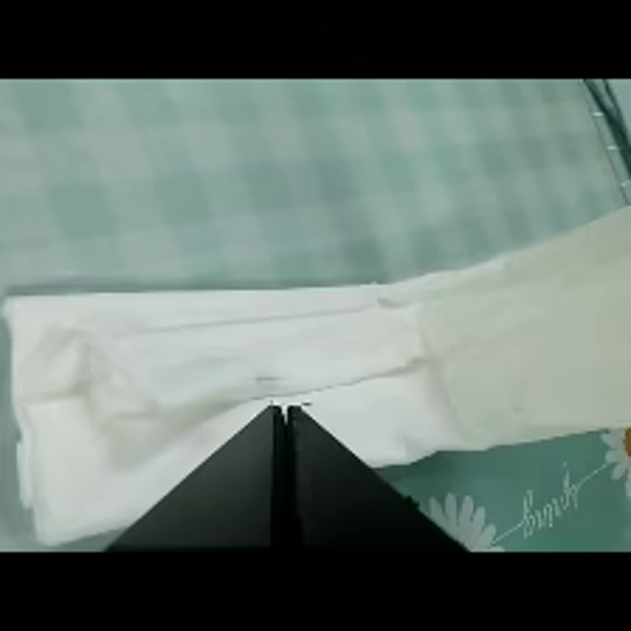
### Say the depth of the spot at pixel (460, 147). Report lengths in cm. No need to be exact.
about 69 centimetres

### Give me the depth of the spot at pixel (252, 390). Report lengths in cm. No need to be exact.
about 49 centimetres

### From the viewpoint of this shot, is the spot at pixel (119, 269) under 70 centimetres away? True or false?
true

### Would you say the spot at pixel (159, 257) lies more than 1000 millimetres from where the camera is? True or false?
false

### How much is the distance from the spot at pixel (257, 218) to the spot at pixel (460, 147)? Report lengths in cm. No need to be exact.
about 27 centimetres

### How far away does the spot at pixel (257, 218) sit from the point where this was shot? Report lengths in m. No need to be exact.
about 0.53 metres

